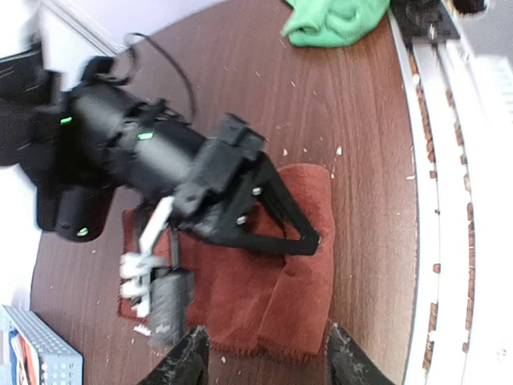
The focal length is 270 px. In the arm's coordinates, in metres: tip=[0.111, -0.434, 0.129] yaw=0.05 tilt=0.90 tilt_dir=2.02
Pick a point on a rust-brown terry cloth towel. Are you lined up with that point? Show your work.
Rust-brown terry cloth towel: pixel (266, 324)
Where the gripper would land if it went straight down: (328, 321)
Offset right in the picture ≈ -0.041 m
Offset up in the picture ≈ -0.001 m
Picture right, in the arm's axes = (cos(yaw), sin(yaw)) = (cos(0.05), sin(0.05)) = (0.999, 0.050)
Picture up, in the arm's axes = (-sin(yaw), cos(yaw)) = (-0.050, 0.999)
Move = offset right × picture right + offset up × picture up = -0.041 × (0.999, 0.050) + (-0.001) × (-0.050, 0.999) = (-0.041, -0.003) m
Target = tip + move = (0.111, -0.434) + (-0.041, -0.003) = (0.070, -0.437) m
Length of the move = √((-0.041)² + (-0.003)²) = 0.041 m
Lined up (within 0.02 m)? 0.041 ≥ 0.02, so no
